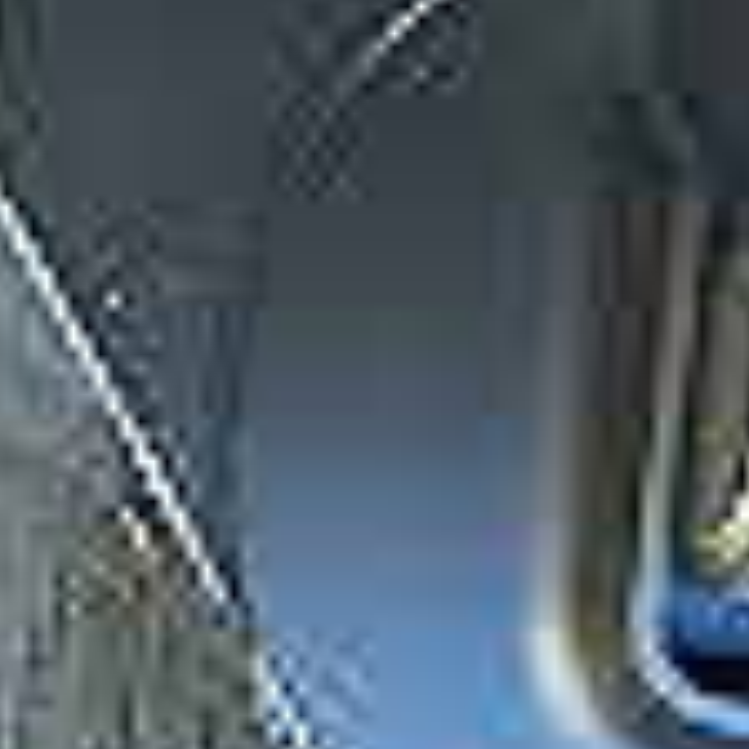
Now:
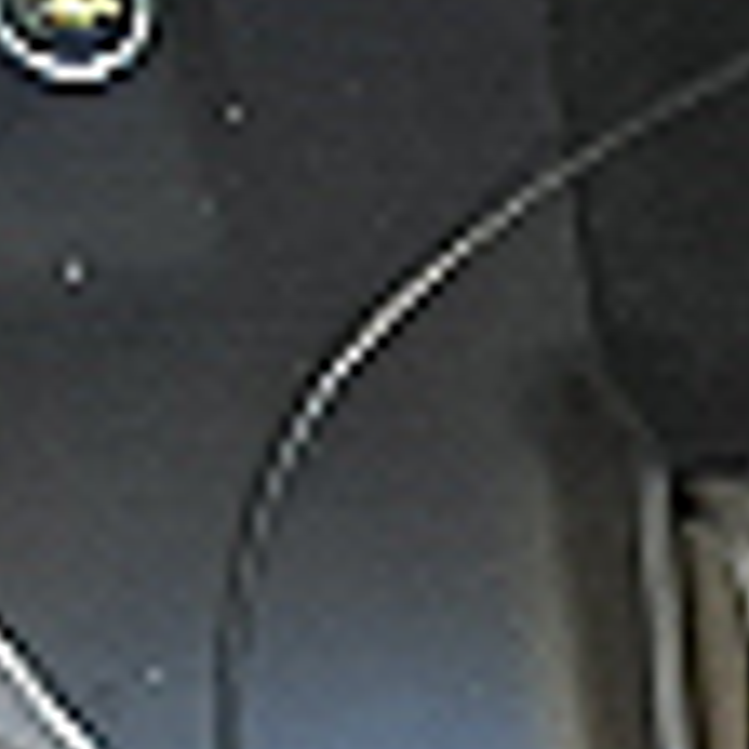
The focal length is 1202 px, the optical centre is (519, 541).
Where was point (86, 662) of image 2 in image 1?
[101, 262]
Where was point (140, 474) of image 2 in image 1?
[185, 89]
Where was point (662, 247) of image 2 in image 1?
[742, 4]
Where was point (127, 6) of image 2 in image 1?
out of view
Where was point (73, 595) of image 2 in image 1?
[98, 193]
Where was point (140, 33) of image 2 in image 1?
out of view
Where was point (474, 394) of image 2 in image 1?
[531, 93]
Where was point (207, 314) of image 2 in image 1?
out of view
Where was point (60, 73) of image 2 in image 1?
out of view
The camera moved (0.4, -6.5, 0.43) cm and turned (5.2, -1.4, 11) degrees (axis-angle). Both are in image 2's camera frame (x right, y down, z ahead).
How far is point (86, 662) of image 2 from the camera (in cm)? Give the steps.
In image 1: (101, 262)
Lens distortion: small
Corrected for the turn = (101, 262) rotated by (-5.2, 1.4, -11) degrees = (105, 456)
Disparity in y = 456 - 662 = -206 px
Pixels from centre = 456 - 541 = -85 px
Depth = (focal length · move down - pixels from centre · move ahead) / disparity = (1202 · (-6.5) - (-85) · 0.43) / (-206) = (-7813 - (-36.55)) / (-206) = -7776.45 / (-206) = 37.7 cm
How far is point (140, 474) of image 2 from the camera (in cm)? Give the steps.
In image 1: (185, 89)
Lens distortion: small
Corrected for the turn = (185, 89) rotated by (-5.2, 1.4, -11) degrees = (158, 278)
Disparity in y = 278 - 474 = -196 px
Pixels from centre = 278 - 541 = -263 px
Depth = (focal length · move down - pixels from centre · move ahead) / disparity = (1202 · (-6.5) - (-263) · 0.43) / (-196) = (-7813 - (-113.09)) / (-196) = -7699.91 / (-196) = 39.3 cm
